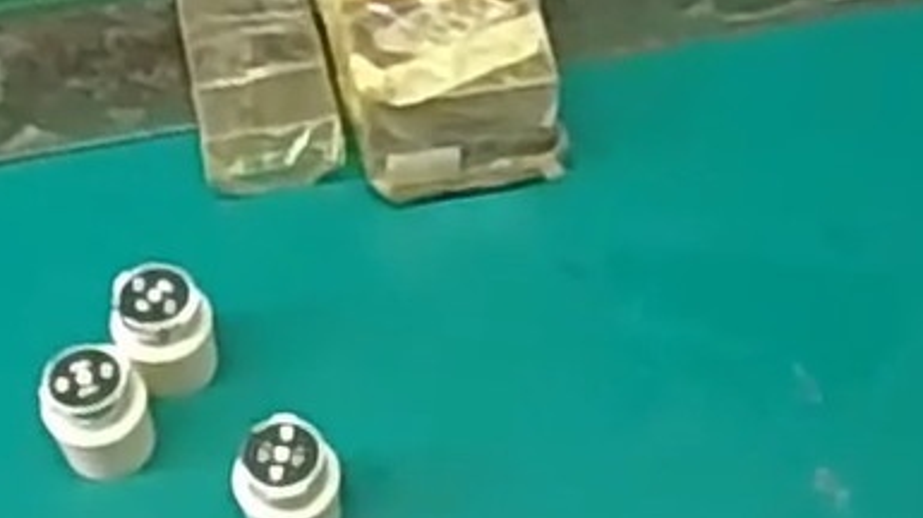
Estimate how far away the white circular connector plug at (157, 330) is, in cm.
34.4
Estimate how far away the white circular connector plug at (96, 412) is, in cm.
33.3
